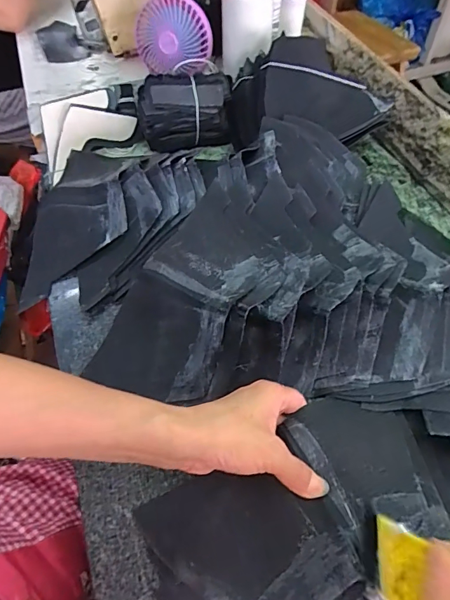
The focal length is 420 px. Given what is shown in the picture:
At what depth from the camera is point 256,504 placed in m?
0.339

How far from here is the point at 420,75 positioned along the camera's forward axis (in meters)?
1.698

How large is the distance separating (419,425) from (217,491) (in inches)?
7.24

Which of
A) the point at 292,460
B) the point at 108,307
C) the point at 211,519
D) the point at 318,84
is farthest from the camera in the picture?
the point at 318,84

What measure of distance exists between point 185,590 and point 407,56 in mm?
1435

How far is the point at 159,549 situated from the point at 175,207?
33.1 centimetres

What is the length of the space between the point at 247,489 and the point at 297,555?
5.6cm

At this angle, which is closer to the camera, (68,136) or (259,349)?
(259,349)

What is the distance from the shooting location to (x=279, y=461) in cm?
30.1

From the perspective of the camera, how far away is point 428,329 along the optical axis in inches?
16.02

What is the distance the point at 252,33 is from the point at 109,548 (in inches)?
25.90

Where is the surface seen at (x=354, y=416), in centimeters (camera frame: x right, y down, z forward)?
(11.2, 10.0, 37.5)

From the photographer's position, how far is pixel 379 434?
0.368 metres

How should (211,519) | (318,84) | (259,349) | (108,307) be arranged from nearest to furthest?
(211,519)
(259,349)
(108,307)
(318,84)

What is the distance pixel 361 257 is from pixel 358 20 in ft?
3.849

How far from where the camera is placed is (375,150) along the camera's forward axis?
0.637 meters

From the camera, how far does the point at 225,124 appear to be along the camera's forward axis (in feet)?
1.979

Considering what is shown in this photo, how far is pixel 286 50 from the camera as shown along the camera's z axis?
0.544 meters

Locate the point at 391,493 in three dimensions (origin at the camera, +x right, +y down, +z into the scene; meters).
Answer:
(0.126, 0.146, 0.334)

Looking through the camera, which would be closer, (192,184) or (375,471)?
(375,471)

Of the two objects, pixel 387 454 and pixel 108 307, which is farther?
pixel 108 307

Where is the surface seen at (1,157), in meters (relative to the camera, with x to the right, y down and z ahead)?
(-0.569, -0.362, 1.029)

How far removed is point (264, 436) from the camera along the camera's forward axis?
0.983ft
